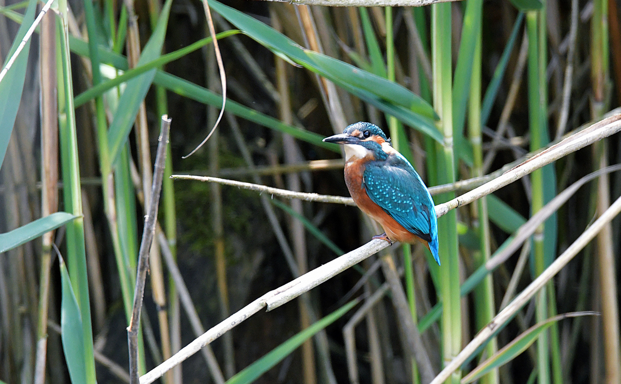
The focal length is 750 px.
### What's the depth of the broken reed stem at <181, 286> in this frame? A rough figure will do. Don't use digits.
seventy-four centimetres

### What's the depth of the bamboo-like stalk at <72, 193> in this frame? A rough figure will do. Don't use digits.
fifty-eight centimetres

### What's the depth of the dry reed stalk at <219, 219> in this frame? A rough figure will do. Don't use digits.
eighty-five centimetres

